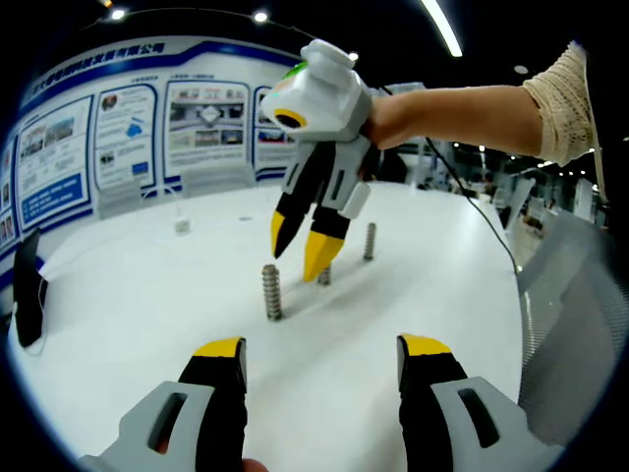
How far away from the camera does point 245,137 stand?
6.376 feet

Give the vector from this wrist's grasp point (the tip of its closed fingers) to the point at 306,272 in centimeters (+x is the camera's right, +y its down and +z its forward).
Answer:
(-1.4, -2.9, 7.4)

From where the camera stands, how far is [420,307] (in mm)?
209

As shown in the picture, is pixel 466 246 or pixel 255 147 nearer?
pixel 466 246

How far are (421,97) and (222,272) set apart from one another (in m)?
0.322

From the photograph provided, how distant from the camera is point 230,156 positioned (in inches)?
75.52

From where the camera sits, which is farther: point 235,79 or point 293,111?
point 235,79

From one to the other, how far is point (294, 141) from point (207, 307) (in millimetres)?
2528

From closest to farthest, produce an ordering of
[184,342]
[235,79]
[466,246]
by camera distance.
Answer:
1. [184,342]
2. [466,246]
3. [235,79]

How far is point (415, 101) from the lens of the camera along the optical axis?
0.153 metres

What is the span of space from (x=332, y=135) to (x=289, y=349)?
18.3cm

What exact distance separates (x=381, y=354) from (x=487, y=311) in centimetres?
16.1

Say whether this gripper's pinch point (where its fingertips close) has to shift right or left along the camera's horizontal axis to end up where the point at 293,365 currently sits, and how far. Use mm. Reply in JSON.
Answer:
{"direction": "left", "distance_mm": 23}

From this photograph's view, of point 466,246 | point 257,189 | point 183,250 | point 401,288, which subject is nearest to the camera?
point 401,288

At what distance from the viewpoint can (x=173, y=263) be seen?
0.929 ft

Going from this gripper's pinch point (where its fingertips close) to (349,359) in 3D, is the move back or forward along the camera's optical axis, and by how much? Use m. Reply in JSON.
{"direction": "forward", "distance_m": 0.034}

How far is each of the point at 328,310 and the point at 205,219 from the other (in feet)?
1.495

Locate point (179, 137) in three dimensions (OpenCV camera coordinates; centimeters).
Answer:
(-131.1, -98.3, 147.1)

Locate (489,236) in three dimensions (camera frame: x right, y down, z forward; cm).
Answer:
(49.9, -1.3, 45.4)

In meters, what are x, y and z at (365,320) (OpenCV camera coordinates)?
(0.047, 0.079, 0.195)

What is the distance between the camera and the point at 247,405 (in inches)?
4.12

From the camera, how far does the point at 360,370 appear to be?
0.139 metres

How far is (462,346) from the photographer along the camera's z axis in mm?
146

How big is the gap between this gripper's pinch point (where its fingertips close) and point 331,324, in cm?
7.7

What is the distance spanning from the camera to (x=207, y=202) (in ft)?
2.488

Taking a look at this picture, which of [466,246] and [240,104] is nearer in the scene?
[466,246]

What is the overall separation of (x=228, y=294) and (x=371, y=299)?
167 mm
